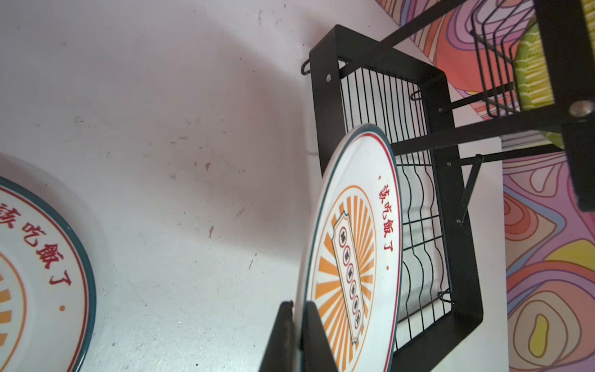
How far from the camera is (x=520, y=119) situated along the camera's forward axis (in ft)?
0.495

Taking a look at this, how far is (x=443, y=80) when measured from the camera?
1.431ft

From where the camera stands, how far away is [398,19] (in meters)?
0.520

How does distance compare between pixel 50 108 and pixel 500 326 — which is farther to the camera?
pixel 500 326

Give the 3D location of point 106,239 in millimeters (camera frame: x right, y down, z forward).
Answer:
(-160, 42, 203)

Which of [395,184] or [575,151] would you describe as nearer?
[575,151]

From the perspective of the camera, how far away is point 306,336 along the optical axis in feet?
0.245

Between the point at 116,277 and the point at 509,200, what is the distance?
3.200 feet

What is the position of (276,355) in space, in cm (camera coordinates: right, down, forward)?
(-0.6, 4.4, 6.8)

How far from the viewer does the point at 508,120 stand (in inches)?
6.14

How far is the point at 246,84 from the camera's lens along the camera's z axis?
28.8 centimetres

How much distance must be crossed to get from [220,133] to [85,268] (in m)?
0.158

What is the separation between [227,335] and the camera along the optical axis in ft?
0.816

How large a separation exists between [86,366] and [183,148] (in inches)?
7.11

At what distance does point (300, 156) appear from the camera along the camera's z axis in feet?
1.055

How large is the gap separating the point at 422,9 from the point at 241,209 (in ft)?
1.761

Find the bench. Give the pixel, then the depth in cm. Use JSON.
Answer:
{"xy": [173, 80], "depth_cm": 24.4}

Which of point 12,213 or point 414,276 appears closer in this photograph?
point 12,213
